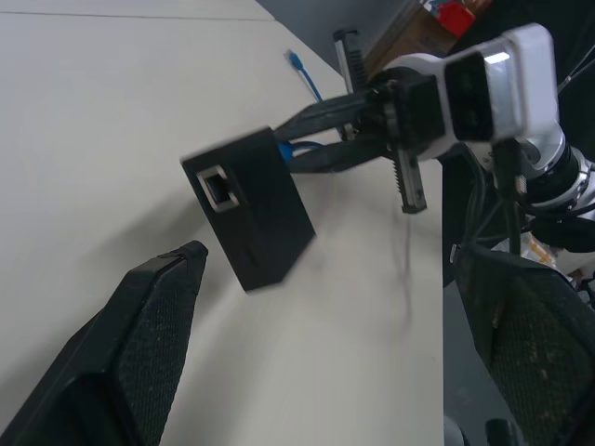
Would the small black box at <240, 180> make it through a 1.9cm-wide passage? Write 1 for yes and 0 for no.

0

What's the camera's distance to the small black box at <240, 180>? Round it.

About 13cm.

